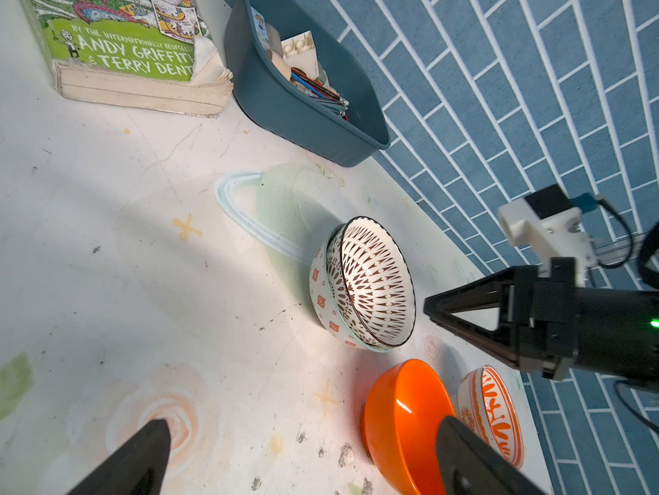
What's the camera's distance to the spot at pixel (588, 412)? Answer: 25.5 inches.
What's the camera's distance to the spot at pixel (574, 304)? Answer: 7.4 inches.
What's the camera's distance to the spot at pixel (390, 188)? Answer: 21.9 inches.
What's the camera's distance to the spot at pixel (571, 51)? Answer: 17.8 inches.
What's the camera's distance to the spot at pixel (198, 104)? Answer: 9.9 inches.
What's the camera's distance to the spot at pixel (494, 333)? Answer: 8.5 inches.
